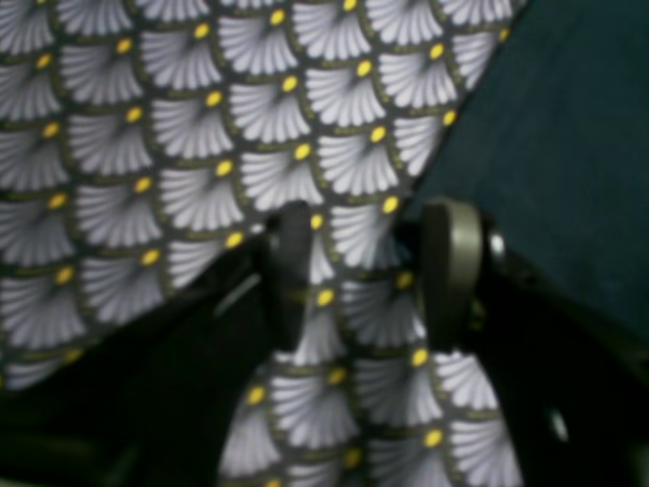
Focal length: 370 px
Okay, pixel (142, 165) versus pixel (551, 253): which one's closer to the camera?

pixel (551, 253)

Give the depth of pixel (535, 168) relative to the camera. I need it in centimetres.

12.7

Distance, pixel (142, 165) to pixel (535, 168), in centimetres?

14.4

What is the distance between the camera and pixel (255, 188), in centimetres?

13.8

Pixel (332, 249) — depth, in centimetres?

13.1

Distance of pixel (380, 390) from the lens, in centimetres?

12.2

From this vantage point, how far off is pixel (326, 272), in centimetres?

13.0

